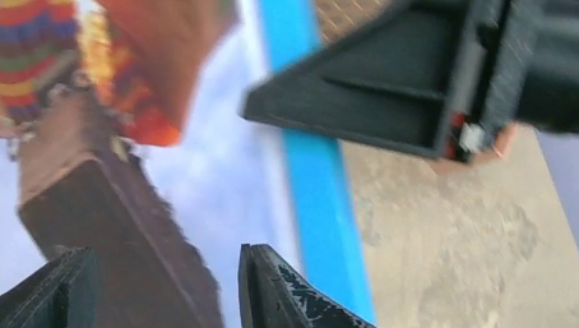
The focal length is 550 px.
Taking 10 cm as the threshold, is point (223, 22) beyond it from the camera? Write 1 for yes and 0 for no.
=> 1
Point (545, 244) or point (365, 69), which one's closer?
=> point (365, 69)
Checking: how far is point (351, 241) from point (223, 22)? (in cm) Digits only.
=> 12.2
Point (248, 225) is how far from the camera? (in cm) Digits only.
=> 25.1
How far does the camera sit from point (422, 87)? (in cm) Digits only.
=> 22.5
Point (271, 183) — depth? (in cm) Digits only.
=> 24.8
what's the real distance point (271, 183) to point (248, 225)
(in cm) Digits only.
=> 2.2
